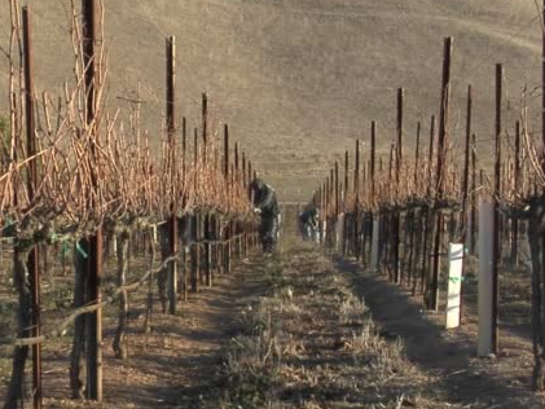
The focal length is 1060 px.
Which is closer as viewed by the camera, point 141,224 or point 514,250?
point 141,224

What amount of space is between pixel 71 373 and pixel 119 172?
76.3 inches

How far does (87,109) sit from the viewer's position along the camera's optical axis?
8.70 meters

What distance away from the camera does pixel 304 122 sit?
243ft

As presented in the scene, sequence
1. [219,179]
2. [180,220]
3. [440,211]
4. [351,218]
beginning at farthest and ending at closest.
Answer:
[351,218]
[219,179]
[180,220]
[440,211]

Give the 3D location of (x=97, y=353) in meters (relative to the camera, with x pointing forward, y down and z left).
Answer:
(8.85, 1.25, 1.46)

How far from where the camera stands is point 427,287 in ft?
51.4

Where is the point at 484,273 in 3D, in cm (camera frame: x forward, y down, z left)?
(1061, 69, -213)

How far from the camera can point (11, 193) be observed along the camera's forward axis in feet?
23.1

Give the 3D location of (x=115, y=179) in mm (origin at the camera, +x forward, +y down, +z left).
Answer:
(9811, -233, 1448)

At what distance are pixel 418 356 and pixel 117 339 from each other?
135 inches

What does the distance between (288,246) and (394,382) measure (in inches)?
1164

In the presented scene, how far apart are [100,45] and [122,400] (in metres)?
3.03

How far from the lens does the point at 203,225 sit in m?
22.0

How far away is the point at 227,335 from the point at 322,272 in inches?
416

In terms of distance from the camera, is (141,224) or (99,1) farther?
(141,224)

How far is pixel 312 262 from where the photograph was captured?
28.6m

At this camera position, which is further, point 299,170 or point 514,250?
point 299,170

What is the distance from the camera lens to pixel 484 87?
75.4 metres

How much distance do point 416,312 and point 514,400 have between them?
6.29m

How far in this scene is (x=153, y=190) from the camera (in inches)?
525

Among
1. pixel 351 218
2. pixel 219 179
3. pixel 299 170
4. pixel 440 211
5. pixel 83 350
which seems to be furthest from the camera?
pixel 299 170

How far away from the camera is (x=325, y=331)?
13229 millimetres
